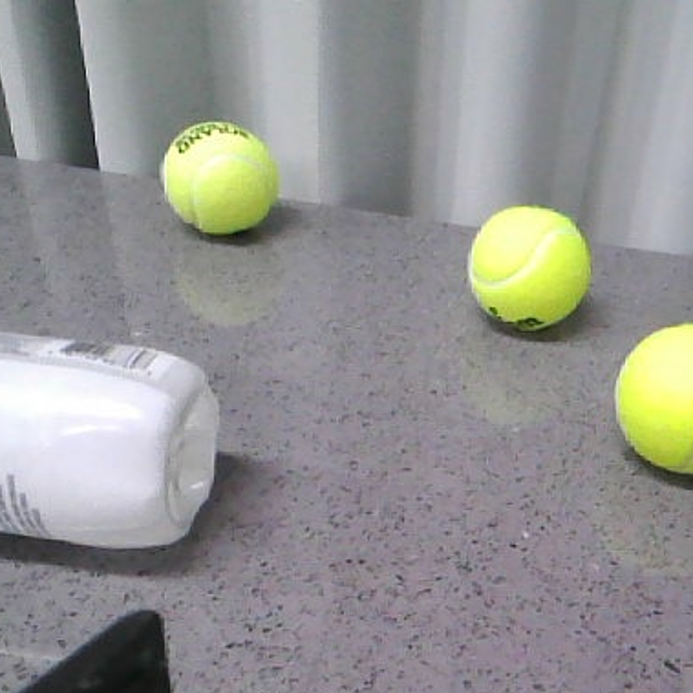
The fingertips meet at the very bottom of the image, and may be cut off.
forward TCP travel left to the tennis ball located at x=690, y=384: 26.5 centimetres
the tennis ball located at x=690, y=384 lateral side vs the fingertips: Right
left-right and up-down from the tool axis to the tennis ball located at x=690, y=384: Right: 8.8 centimetres, down: 5.0 centimetres
